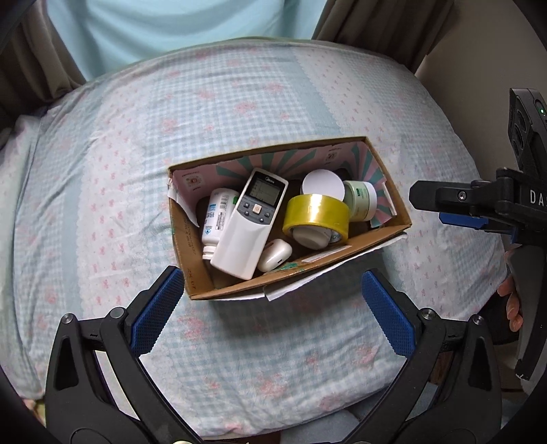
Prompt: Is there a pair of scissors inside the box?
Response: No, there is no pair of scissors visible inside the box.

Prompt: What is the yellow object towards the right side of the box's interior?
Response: It is a roll of yellow adhesive tape.

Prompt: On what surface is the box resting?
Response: A table covered with a patterned tablecloth

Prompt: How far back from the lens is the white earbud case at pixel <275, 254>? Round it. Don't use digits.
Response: thirty centimetres

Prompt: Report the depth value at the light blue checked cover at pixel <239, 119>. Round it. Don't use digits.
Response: forty-two centimetres

